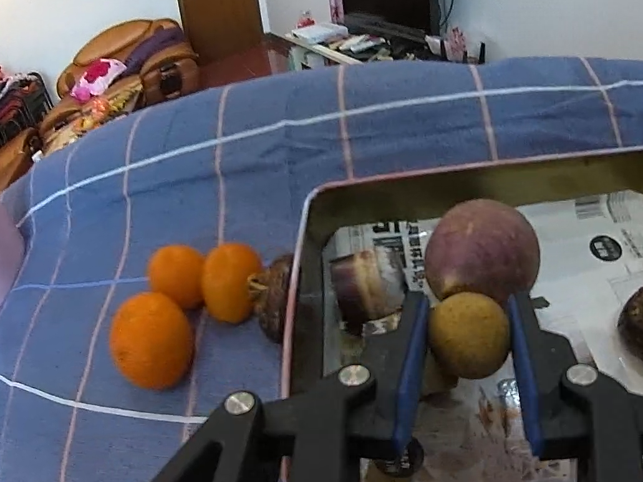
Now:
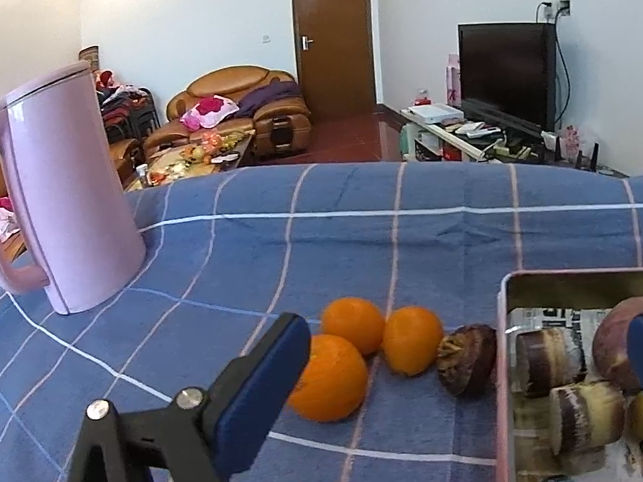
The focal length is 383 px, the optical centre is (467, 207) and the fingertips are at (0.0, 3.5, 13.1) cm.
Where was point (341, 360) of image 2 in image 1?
[152, 318]
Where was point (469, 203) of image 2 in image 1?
[292, 115]
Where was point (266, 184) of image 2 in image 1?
[108, 140]
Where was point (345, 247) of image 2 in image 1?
[177, 190]
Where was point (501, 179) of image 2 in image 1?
[328, 83]
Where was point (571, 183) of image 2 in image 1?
[411, 76]
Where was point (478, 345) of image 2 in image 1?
[282, 281]
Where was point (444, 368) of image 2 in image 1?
[258, 312]
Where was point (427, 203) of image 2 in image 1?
[250, 123]
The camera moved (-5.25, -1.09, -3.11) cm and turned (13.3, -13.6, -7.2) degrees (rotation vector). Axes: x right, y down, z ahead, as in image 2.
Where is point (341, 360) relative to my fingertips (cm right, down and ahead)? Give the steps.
Same point in image 1: (152, 318)
Lens distortion: too large to triangulate
Estimated depth: about 17.0 cm
Right of the camera: about -6.2 cm
Down from the camera: about 7.5 cm
Offset = (right, down, depth) - fingertips = (-6.2, 7.5, 17.0) - (0.0, 3.5, 13.1) = (-6.2, 4.0, 3.9) cm
If I closed now, would that point be between the fingertips? no
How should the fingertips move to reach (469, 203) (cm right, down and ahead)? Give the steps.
Same point in image 1: (292, 115)
Lens distortion: too large to triangulate
Estimated depth: about 28.3 cm
Right of the camera = (x - centre x) * depth / focal length = (469 - 467) * 28.3 / 383 = 0.1 cm
Down from the camera = (y - centre y) * depth / focal length = (203 - 207) * 28.3 / 383 = -0.3 cm
Offset = (right, down, depth) - fingertips = (0.1, -0.3, 28.3) - (0.0, 3.5, 13.1) = (0.1, -3.8, 15.2) cm
If I closed now, would that point be between the fingertips? no
